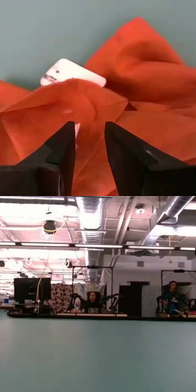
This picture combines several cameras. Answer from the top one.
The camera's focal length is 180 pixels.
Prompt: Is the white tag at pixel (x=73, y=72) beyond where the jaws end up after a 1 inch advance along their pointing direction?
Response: Yes

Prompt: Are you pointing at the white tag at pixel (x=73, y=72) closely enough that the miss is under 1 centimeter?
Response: No

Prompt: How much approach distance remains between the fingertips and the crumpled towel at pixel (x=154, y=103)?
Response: Around 4.4 centimeters

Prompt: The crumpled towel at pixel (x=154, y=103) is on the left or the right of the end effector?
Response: Right

